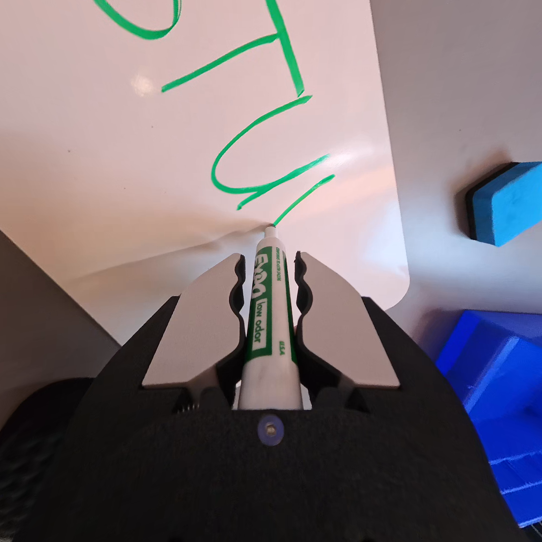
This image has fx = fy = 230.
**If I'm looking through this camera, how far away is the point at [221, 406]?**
Approx. 0.056 m

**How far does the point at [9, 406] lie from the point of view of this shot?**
Approx. 0.163 m

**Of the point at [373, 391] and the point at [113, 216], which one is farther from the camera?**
The point at [113, 216]

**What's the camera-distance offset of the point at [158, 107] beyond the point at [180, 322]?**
Approx. 0.037 m

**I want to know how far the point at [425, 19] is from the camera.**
Approx. 0.131 m

